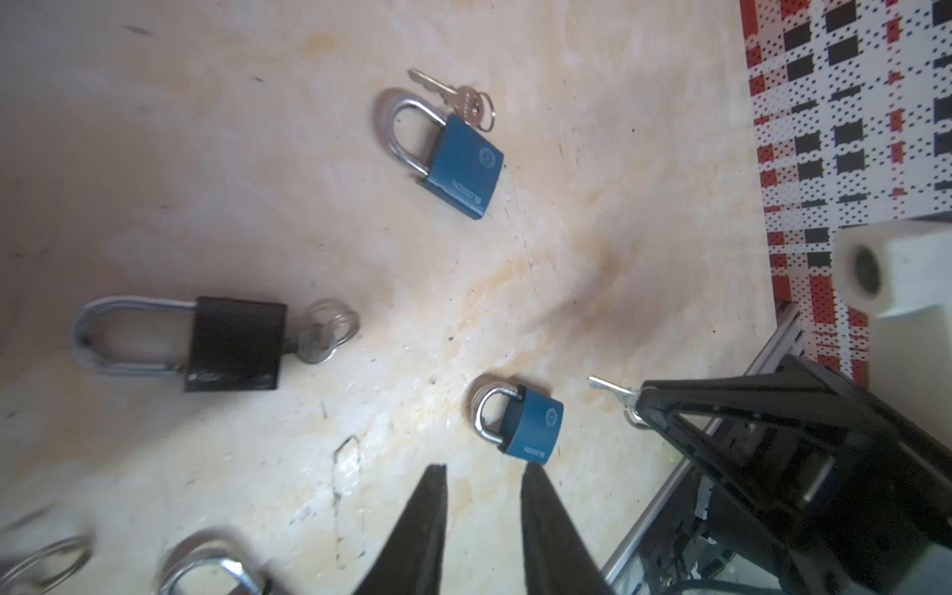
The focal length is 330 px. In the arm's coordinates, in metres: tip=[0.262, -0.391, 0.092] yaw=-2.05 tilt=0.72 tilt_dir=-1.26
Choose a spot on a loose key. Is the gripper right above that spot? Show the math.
Loose key: pixel (452, 95)
Where the gripper would land: (390, 408)
Gap right in the picture ≈ 0.029 m
Gap up in the picture ≈ 0.150 m
Picture right, in the arm's axes = (cos(yaw), sin(yaw)) = (cos(-2.05), sin(-2.05)) = (-0.461, -0.887)
Picture up, in the arm's axes = (-sin(yaw), cos(yaw)) = (0.887, -0.461)
Move = gap right × picture right + gap up × picture up = 0.029 × (-0.461, -0.887) + 0.150 × (0.887, -0.461) = (0.120, -0.095) m
Goal = tip + move = (0.262, -0.391) + (0.120, -0.095) = (0.382, -0.486) m
Length of the move = √(0.120² + (-0.095)²) = 0.153 m
Lined up (within 0.02 m)? 0.153 ≥ 0.02, so no
